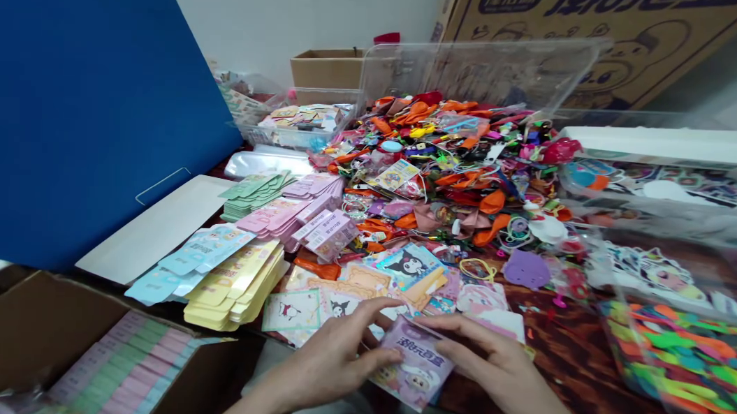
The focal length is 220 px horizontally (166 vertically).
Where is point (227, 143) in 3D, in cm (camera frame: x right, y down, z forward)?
(-42.7, -25.8, 57.4)

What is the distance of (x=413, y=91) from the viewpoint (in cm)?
67.6

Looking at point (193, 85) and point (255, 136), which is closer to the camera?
point (193, 85)

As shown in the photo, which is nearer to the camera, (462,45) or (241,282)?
(241,282)

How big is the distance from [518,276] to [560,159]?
0.276 m

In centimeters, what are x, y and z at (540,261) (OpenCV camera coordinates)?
(28.1, 11.9, 47.0)

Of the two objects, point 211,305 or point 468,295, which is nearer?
point 211,305

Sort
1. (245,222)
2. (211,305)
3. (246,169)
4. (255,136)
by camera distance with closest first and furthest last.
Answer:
(211,305) → (245,222) → (246,169) → (255,136)

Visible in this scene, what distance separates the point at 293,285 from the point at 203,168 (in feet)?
1.548

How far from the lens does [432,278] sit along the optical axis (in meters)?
0.403

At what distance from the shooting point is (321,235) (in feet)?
1.190

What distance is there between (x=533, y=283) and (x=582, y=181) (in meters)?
0.272

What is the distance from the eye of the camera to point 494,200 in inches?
17.84

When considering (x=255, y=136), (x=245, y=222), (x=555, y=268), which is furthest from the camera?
(x=255, y=136)

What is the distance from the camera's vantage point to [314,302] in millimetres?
358

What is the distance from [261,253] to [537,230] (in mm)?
488

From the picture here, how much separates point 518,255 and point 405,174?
27.5 centimetres

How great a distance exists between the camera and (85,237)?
13.43 inches

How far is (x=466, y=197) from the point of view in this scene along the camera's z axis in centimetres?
48.5

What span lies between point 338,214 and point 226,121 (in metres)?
0.510

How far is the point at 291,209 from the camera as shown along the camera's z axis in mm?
409

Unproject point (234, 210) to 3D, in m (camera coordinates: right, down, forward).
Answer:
(-0.276, 0.010, 0.407)

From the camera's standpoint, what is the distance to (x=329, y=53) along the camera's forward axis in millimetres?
832
